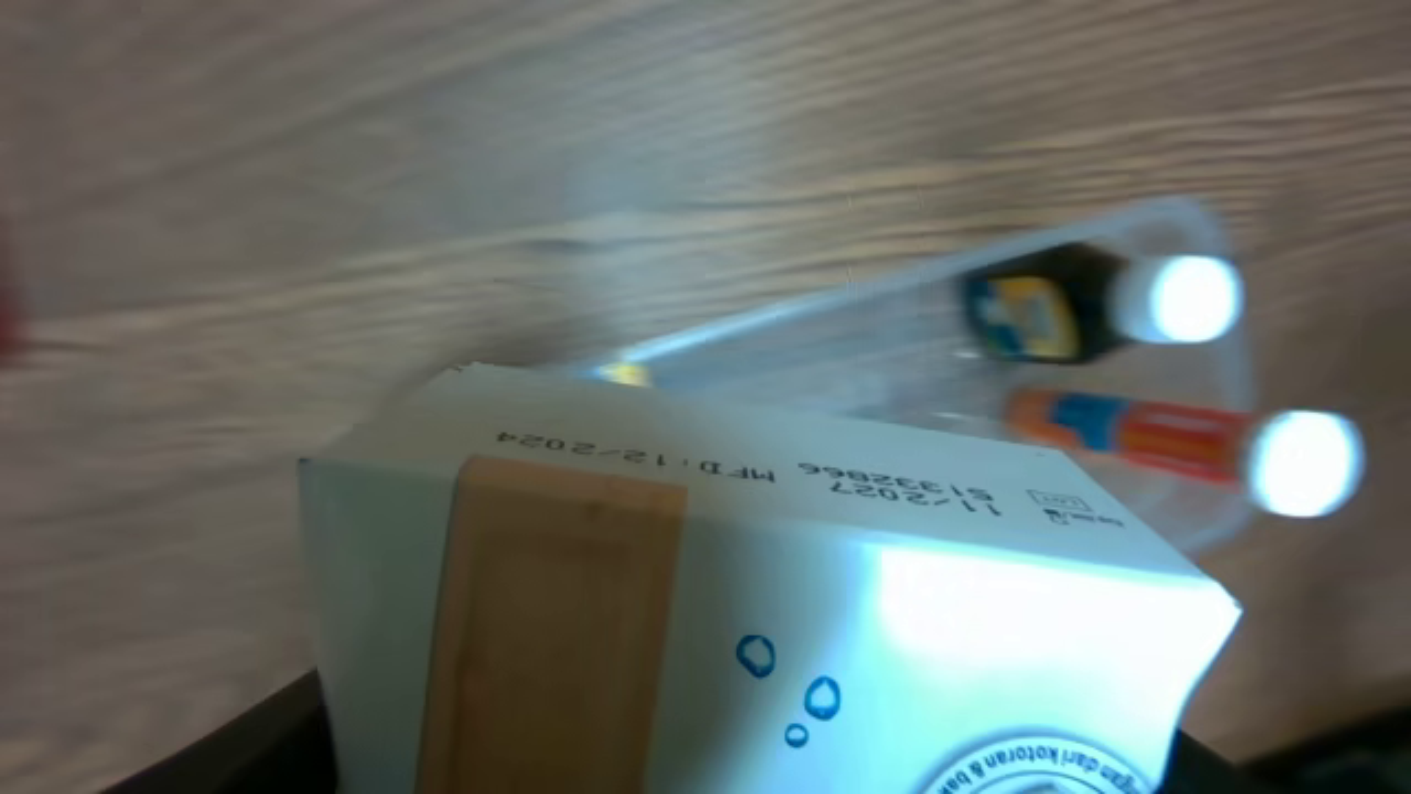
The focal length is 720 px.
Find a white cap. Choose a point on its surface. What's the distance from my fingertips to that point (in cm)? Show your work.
Where the fingertips would meet: pixel (701, 652), depth ≈ 9.5 cm
White cap: pixel (1178, 294), depth ≈ 23.8 cm
Ahead = object depth - fingertip depth = 23.8 - 9.5 = 14.3 cm
Right of the fingertips ≈ 15.8 cm
Down from the fingertips ≈ -6.9 cm
Total distance = √(ahead² + right² + down²) = √(14.3² + 15.8² + (-6.9)²) = 22.4 cm
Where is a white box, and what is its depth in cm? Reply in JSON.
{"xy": [576, 532], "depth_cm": 5.8}
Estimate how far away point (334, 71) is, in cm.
28.5
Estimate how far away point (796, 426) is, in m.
0.082
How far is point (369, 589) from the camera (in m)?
0.060
